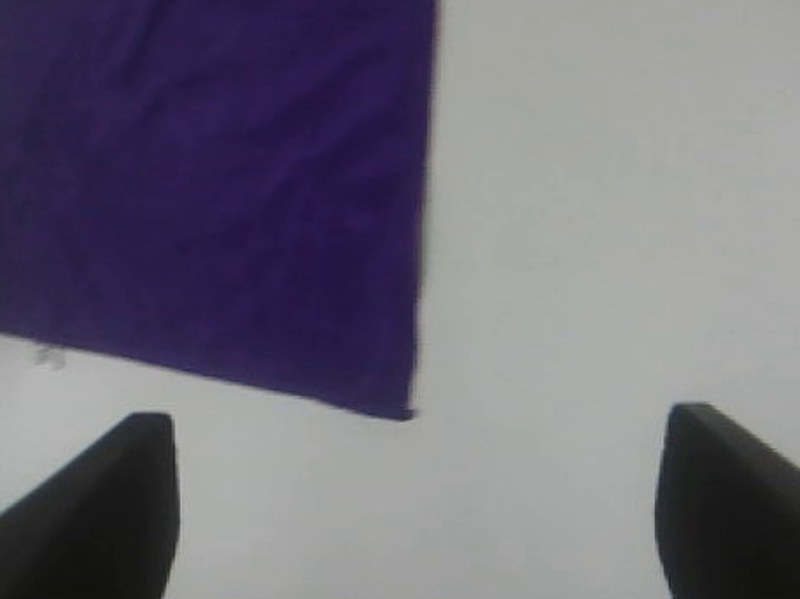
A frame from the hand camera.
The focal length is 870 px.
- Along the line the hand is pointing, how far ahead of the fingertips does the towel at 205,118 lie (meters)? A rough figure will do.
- 0.32m
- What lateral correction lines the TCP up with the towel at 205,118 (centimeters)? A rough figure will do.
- Left: 9cm
